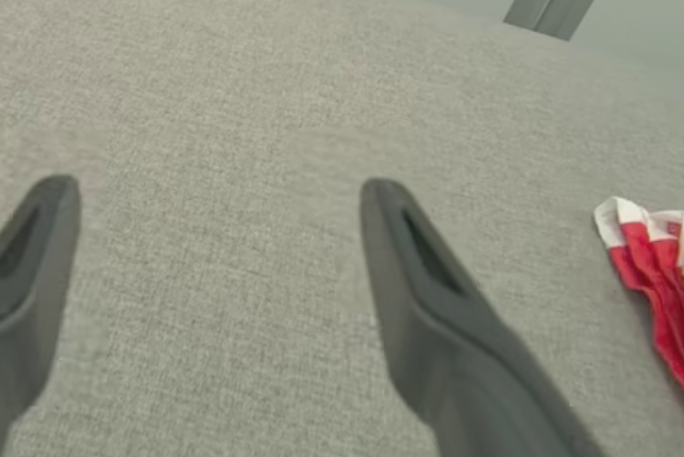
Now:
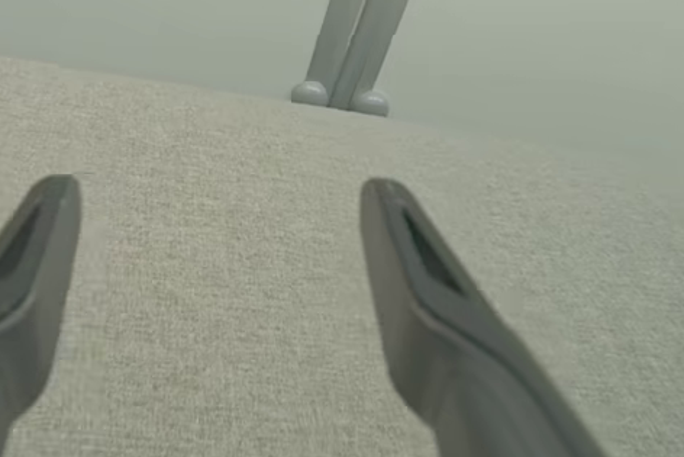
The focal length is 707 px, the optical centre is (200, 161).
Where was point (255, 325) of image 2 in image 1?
[488, 151]
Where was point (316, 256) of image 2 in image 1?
[537, 118]
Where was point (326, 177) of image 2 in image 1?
[545, 70]
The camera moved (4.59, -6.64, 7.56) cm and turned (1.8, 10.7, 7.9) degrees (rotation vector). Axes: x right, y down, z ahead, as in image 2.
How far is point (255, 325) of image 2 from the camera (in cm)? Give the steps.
Same point in image 1: (488, 151)
Lens distortion: small
Corrected for the turn = (488, 151) rotated by (-1.8, -10.7, -7.9) degrees = (341, 145)
Parallax in y = 145 - 325 = -180 px
Pixels from centre = 145 - 161 = -16 px
Depth = (focal length * move down - pixels from centre * move ahead) / parallax = (707 * (-6.64) - (-16) * 7.56) / (-180) = (-4694.48 - (-120.96)) / (-180) = -4573.52 / (-180) = 25.4 cm
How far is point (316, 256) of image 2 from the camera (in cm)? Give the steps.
Same point in image 1: (537, 118)
Lens distortion: small
Corrected for the turn = (537, 118) rotated by (-1.8, -10.7, -7.9) degrees = (380, 108)
Parallax in y = 108 - 256 = -148 px
Pixels from centre = 108 - 161 = -53 px
Depth = (focal length * move down - pixels from centre * move ahead) / parallax = (707 * (-6.64) - (-53) * 7.56) / (-148) = (-4694.48 - (-400.68)) / (-148) = -4293.8 / (-148) = 29.0 cm
